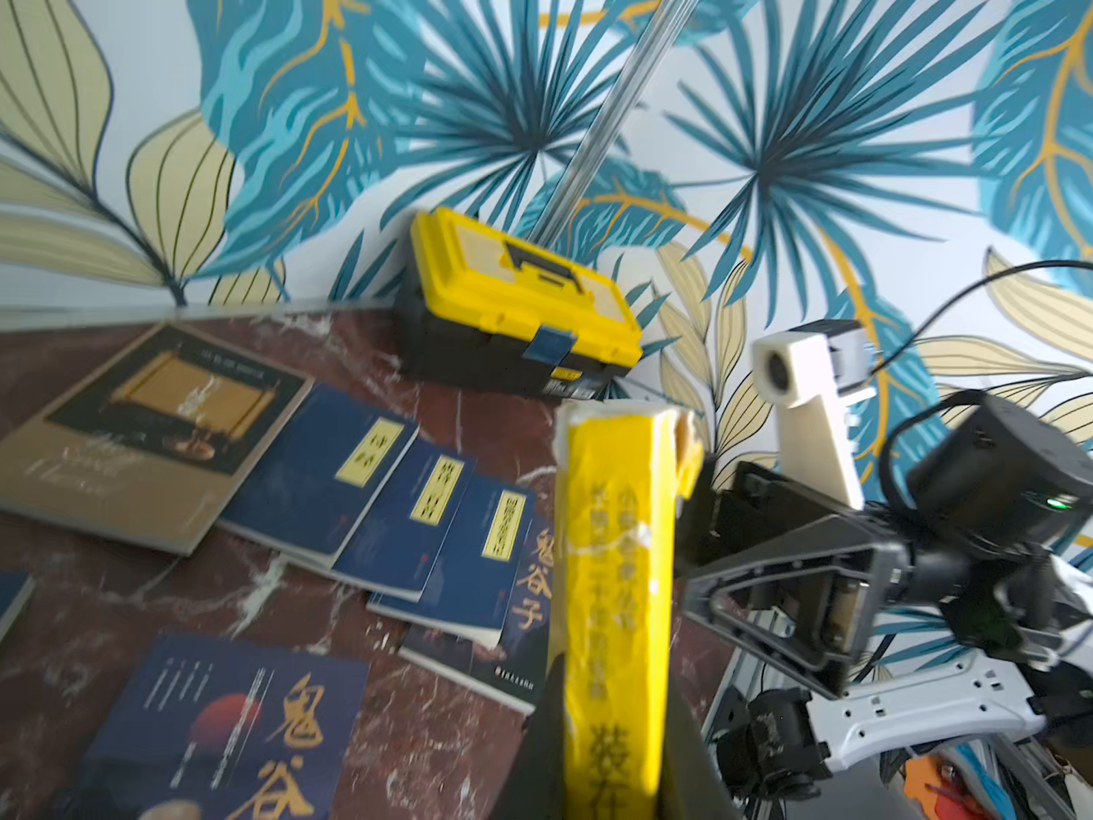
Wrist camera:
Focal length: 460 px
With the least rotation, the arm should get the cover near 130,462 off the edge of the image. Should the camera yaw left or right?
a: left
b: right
b

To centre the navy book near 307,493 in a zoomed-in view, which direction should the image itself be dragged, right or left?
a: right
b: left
a

